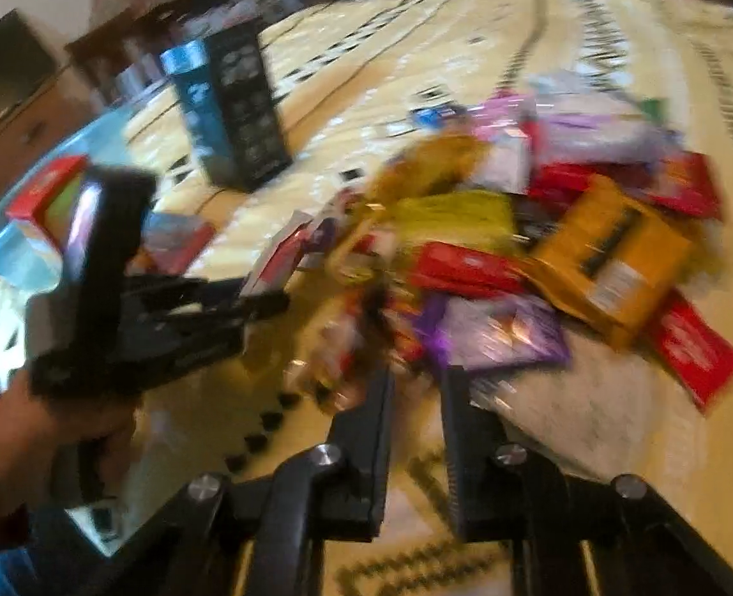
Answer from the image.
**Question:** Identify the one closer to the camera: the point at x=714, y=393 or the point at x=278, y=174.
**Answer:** the point at x=714, y=393

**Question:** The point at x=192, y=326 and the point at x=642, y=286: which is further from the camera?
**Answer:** the point at x=192, y=326

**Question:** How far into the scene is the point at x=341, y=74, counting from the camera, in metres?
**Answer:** 0.595 m

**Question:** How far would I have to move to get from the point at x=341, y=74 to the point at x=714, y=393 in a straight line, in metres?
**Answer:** 0.670 m

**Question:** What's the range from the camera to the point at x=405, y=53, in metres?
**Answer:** 0.588 m

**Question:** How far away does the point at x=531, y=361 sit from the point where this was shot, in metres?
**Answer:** 0.178 m

